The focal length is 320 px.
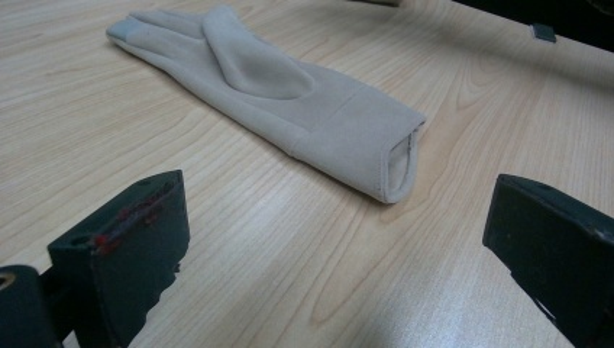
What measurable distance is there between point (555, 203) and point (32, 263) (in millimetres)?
171

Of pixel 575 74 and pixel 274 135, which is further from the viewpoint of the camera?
pixel 575 74

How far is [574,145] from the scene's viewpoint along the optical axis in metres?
0.215

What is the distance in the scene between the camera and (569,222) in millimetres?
62

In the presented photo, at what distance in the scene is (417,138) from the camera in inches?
7.91

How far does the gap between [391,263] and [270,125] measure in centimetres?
10.4

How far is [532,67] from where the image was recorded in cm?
29.2

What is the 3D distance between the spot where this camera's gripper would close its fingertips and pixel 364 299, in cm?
4.7

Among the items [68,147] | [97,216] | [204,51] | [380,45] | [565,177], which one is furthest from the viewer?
[380,45]

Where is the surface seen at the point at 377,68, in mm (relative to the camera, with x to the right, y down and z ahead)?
(57, -86, 257)

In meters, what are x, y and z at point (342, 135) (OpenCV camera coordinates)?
(0.020, -0.023, 0.183)

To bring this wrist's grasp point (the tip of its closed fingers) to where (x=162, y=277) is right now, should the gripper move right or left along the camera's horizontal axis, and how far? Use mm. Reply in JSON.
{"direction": "left", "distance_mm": 45}

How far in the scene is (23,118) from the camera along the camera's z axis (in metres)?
0.174

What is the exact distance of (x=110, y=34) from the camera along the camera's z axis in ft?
0.751

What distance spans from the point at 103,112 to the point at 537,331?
9.55 inches

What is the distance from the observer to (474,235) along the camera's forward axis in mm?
154

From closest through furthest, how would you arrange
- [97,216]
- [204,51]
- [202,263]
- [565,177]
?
[97,216], [202,263], [565,177], [204,51]

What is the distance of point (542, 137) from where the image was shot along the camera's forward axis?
0.218 m

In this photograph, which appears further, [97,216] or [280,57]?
[280,57]

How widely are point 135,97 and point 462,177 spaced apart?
0.205 meters

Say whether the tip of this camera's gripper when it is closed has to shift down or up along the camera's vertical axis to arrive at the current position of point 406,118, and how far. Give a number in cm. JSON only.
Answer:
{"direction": "up", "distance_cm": 4.3}

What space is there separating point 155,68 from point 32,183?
0.112m

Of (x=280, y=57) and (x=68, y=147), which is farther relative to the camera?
(x=280, y=57)

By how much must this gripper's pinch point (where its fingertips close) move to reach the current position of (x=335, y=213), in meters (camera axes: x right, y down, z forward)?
(0.004, 0.012, 0.040)

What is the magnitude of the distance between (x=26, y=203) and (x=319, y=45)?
22.8cm

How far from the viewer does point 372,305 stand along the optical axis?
125mm

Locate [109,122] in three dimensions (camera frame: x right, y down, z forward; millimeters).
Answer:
(-114, -30, 180)
